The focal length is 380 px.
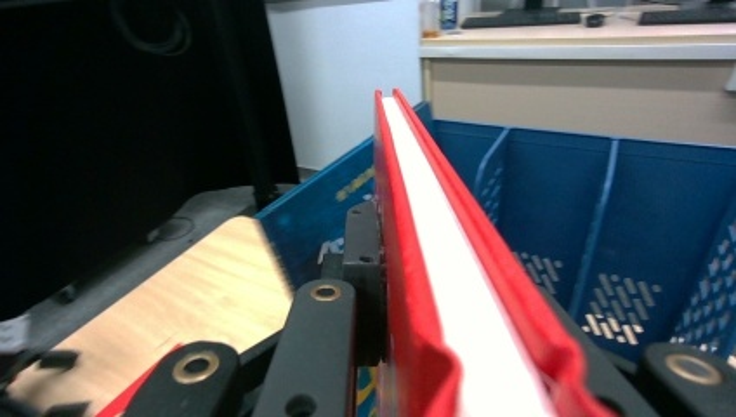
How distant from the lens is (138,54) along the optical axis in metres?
1.415

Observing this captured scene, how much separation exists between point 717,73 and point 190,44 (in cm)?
178.1

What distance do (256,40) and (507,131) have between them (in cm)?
138.9

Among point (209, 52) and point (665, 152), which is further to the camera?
point (209, 52)

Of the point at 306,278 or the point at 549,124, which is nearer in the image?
the point at 306,278

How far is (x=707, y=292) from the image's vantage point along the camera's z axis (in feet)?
0.910

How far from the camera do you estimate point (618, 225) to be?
0.326m

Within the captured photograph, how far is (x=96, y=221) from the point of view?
1460mm

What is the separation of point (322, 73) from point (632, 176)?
5.145 ft

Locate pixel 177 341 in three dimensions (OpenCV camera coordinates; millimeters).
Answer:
(-262, 185, 521)

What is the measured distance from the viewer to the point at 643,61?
1.123 m

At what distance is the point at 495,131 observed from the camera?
342 millimetres

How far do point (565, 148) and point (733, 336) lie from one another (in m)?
0.165

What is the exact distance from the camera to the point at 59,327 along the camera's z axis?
1416mm

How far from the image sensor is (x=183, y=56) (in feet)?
5.140

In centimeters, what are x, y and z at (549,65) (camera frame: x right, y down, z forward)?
(61.0, -47.8, 125.1)

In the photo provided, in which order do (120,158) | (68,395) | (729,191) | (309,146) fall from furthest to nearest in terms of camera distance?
(309,146) > (120,158) > (68,395) > (729,191)
